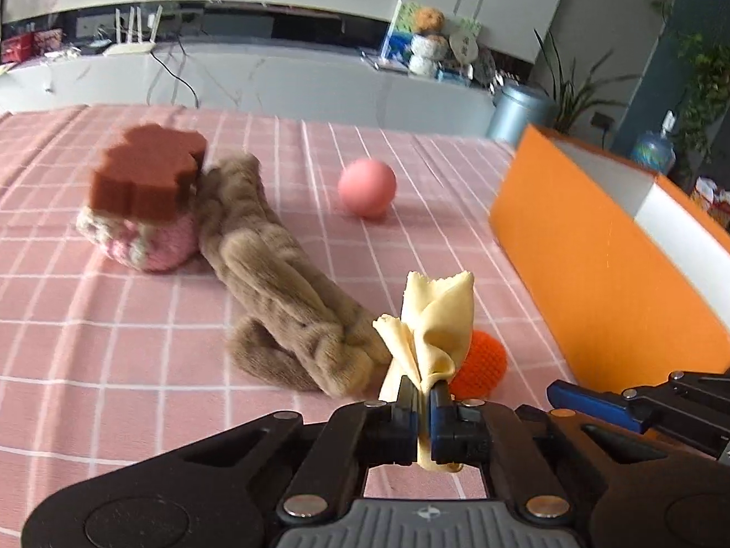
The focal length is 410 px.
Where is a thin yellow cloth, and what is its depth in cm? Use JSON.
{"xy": [434, 330], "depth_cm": 13.5}
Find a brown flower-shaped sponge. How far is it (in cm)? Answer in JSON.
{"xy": [148, 175], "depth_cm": 21.3}
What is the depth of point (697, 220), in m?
0.39
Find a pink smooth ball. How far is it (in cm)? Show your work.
Pixel: (366, 188)
Opposite edges: (357, 217), (376, 159)
Apparent size = √((376 - 357)² + (217 - 159)²) = 61 px
Actual size ≈ 5.4 cm
Depth = focal length × actual size / apparent size = 410 × 5.4 / 61 = 36.3 cm
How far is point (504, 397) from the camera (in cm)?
25.6
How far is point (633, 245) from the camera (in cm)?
24.6
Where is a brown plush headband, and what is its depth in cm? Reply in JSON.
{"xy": [282, 295], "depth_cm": 18.8}
